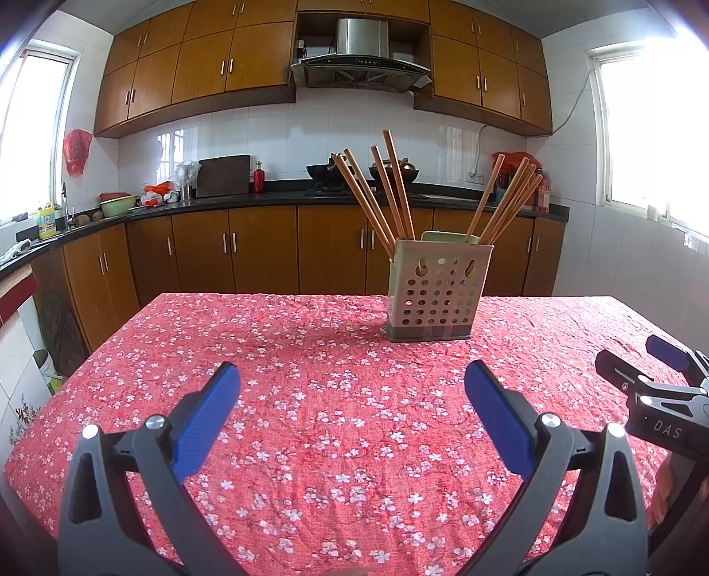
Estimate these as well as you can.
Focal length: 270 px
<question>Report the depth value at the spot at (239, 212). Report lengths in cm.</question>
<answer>133.5</answer>
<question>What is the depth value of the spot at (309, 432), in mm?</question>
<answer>221</answer>
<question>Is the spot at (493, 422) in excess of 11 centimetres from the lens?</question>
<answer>no</answer>
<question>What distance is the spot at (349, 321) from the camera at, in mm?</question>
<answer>420</answer>
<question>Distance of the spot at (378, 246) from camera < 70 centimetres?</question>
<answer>no</answer>
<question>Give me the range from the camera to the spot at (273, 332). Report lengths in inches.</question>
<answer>15.0</answer>
